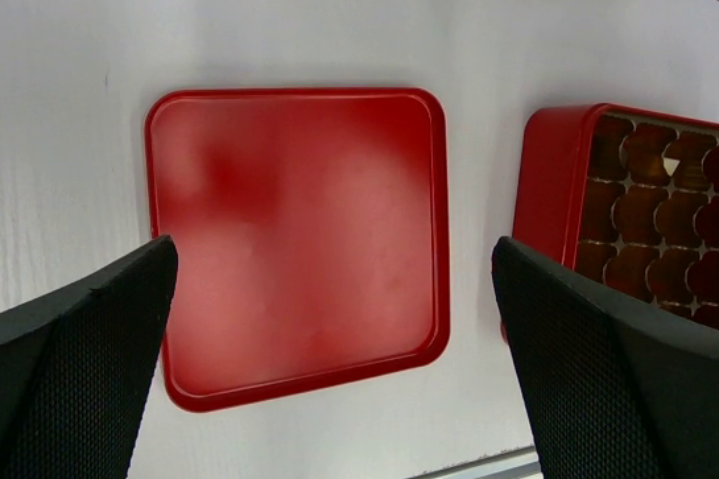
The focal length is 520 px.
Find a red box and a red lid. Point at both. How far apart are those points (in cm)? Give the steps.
Red box: pixel (641, 199), depth: about 35.8 cm
Red lid: pixel (298, 199), depth: about 31.7 cm
Difference across the image: about 23.5 cm
Depth difference = 35.8 - 31.7 = 4.1 cm
Distance = sqrt(difference across the image^2 + depth difference^2) = sqrt(23.5^2 + 4.1^2) = 23.9 cm
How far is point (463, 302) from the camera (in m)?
0.369
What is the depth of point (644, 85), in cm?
41.2
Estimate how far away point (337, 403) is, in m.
0.340
